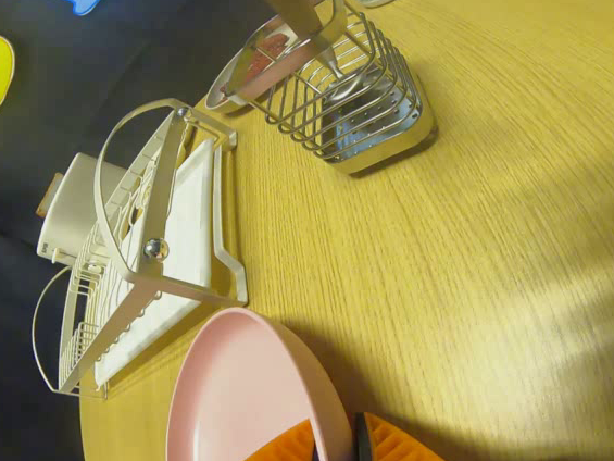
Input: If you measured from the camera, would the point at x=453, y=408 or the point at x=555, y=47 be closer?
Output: the point at x=453, y=408
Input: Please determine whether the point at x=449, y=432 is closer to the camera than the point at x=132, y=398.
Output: yes
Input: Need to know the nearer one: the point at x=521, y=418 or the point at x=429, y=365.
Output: the point at x=521, y=418
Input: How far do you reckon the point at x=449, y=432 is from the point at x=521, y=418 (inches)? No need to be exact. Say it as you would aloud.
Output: one inch
